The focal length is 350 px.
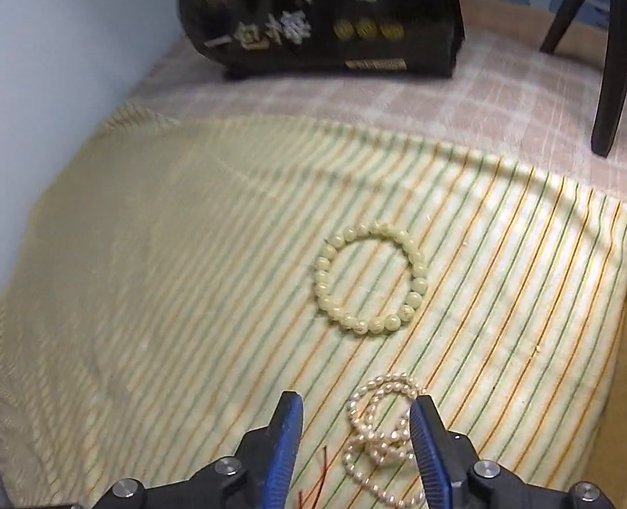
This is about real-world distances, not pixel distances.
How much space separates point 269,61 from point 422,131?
0.163m

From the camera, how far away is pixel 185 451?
0.166 m

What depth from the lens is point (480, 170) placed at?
0.178 metres

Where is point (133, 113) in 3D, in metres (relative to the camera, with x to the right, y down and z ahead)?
(-0.213, -0.172, 0.348)

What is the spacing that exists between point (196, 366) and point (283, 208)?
0.351 feet

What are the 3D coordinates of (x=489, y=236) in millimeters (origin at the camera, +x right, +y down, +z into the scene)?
(88, -11, 160)

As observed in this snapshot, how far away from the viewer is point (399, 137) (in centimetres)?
20.4

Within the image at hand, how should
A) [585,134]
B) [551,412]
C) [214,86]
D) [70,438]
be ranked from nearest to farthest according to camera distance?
[551,412] → [585,134] → [70,438] → [214,86]

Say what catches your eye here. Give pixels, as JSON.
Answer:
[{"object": "coiled pearl necklace", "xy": [384, 443]}, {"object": "cream bead bracelet", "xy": [371, 279]}, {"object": "black snack bag", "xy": [326, 1]}]

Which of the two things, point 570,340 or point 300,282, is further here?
point 300,282

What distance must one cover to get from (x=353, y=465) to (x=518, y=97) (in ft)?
0.842

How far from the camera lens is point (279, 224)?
20.8cm

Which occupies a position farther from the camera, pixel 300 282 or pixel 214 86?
pixel 214 86

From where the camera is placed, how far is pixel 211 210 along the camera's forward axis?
233mm

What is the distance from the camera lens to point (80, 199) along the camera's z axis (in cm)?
32.0

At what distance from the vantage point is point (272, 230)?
0.681 feet

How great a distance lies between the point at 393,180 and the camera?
0.636 ft

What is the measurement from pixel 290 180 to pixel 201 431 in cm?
15.9
